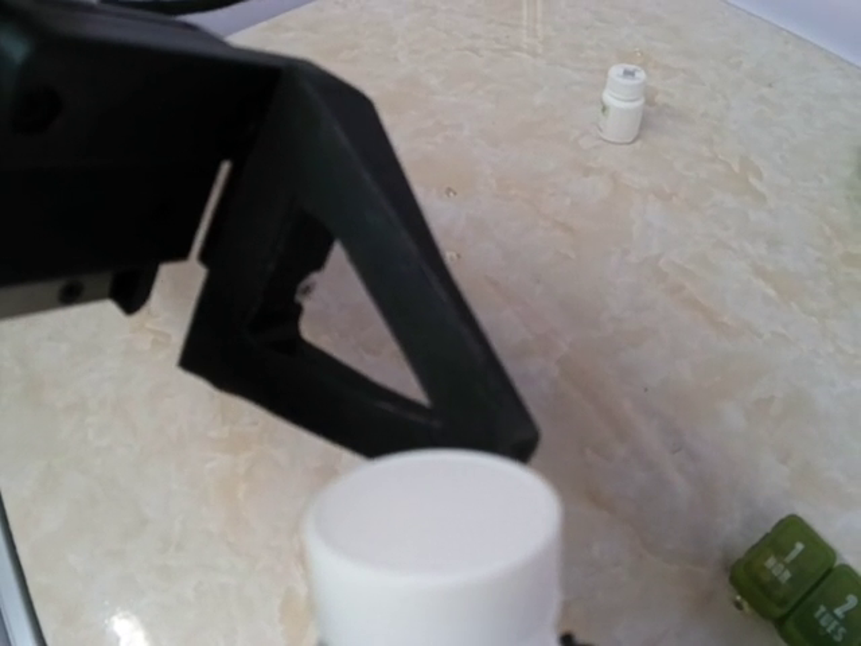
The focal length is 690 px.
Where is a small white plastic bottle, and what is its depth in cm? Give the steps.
Pixel: (623, 100)
Edge pixels: (603, 101), (643, 107)
Span in pixels = sqrt((643 - 603)^2 + (107 - 101)^2) = 40 px
Physical span ≈ 2.7 cm
Depth = focal length * physical span / span in pixels = 690 * 2.7 / 40 = 46.6 cm
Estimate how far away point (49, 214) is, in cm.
10.6
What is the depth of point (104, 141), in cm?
9.9
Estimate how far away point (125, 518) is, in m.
0.317
